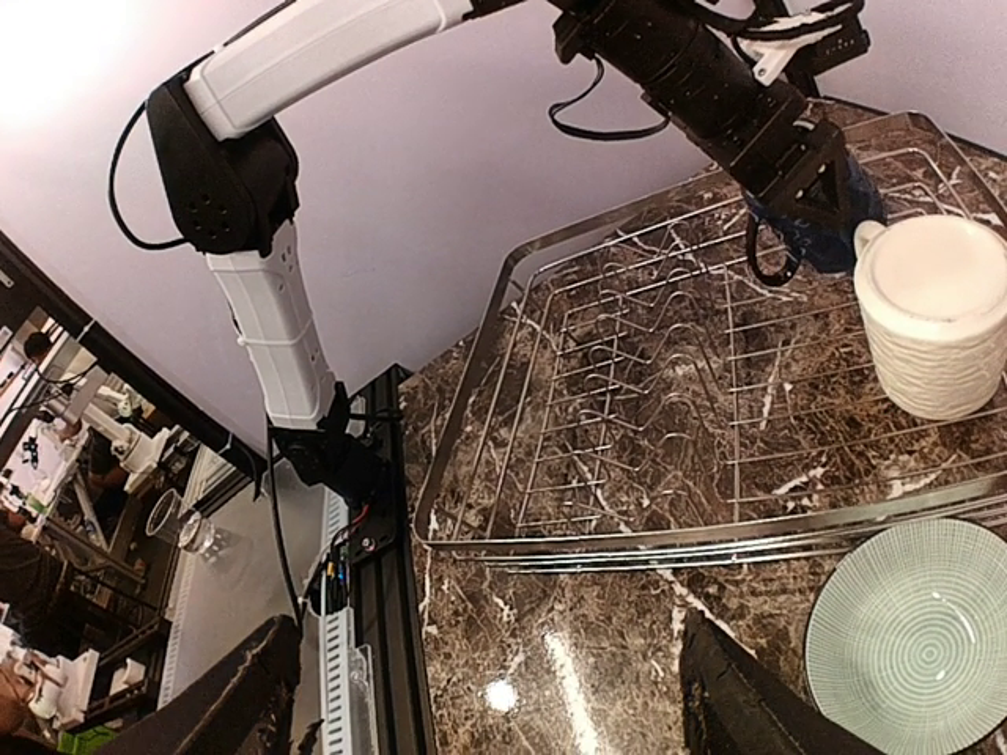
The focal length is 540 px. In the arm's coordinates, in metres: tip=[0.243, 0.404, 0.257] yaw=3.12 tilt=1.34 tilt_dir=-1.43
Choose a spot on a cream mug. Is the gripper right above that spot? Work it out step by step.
Cream mug: pixel (932, 271)
Spot straight below the gripper: (738, 748)
Error right in the image ≈ 0.196 m
Error up in the image ≈ 0.167 m
Image right, in the arm's axes = (cos(yaw), sin(yaw)) = (cos(3.12), sin(3.12)) = (-1.000, 0.022)
Image up, in the arm's axes = (-sin(yaw), cos(yaw)) = (-0.022, -1.000)
Move = error right × image right + error up × image up = 0.196 × (-1.000, 0.022) + 0.167 × (-0.022, -1.000) = (-0.200, -0.163) m
New position = tip + move = (0.243, 0.404) + (-0.200, -0.163) = (0.043, 0.241) m
Distance to move = √((-0.200)² + (-0.163)²) = 0.258 m
Lined up (within 0.02 m)? 0.258 ≥ 0.02, so no
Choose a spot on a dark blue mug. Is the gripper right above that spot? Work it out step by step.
Dark blue mug: pixel (826, 247)
Spot straight below the gripper: (738, 748)
Error right in the image ≈ 0.168 m
Error up in the image ≈ 0.258 m
Image right, in the arm's axes = (cos(yaw), sin(yaw)) = (cos(3.12), sin(3.12)) = (-1.000, 0.022)
Image up, in the arm's axes = (-sin(yaw), cos(yaw)) = (-0.022, -1.000)
Move = error right × image right + error up × image up = 0.168 × (-1.000, 0.022) + 0.258 × (-0.022, -1.000) = (-0.174, -0.254) m
New position = tip + move = (0.243, 0.404) + (-0.174, -0.254) = (0.069, 0.150) m
Distance to move = √((-0.174)² + (-0.254)²) = 0.308 m
Lined up (within 0.02 m)? 0.308 ≥ 0.02, so no
